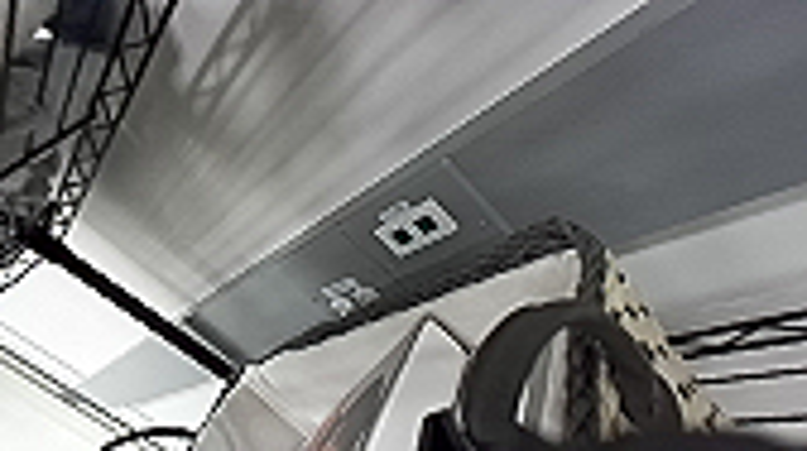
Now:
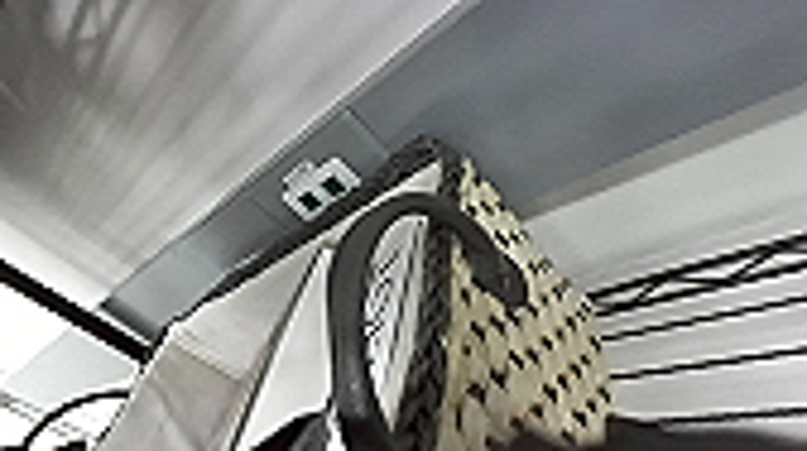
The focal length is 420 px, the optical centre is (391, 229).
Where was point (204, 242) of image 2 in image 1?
[290, 269]
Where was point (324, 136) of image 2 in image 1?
[421, 179]
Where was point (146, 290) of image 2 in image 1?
[229, 309]
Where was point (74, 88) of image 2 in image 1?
[187, 129]
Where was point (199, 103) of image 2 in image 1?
[299, 144]
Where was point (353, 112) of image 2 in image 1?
[453, 160]
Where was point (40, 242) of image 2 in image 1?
[135, 259]
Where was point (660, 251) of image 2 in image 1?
[751, 295]
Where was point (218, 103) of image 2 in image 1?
[317, 144]
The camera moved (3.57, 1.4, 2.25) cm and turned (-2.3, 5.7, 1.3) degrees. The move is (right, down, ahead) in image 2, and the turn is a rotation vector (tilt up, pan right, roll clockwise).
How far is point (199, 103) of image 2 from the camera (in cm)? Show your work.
Same point in image 1: (299, 144)
Lens distortion: small
Corrected for the turn = (299, 144) rotated by (2.3, -5.7, -1.3) degrees = (251, 126)
Parallax in x = 251 - 199 = 52 px
Pixels from centre = 251 - 391 = -140 px
Depth = (focal length * move right - pixels from centre * move ahead) / parallax = (420 * 3.57 - (-140) * 2.25) / 52 = (1499.4 - (-315)) / 52 = 1814.4 / 52 = 34.9 cm
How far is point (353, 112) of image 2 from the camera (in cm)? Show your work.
Same point in image 1: (453, 160)
Lens distortion: small
Corrected for the turn = (453, 160) rotated by (2.3, -5.7, -1.3) degrees = (409, 142)
Parallax in x = 409 - 353 = 56 px
Pixels from centre = 409 - 391 = 18 px
Depth = (focal length * move right - pixels from centre * move ahead) / parallax = (420 * 3.57 - 18 * 2.25) / 56 = (1499.4 - 40.5) / 56 = 1458.9 / 56 = 26.1 cm
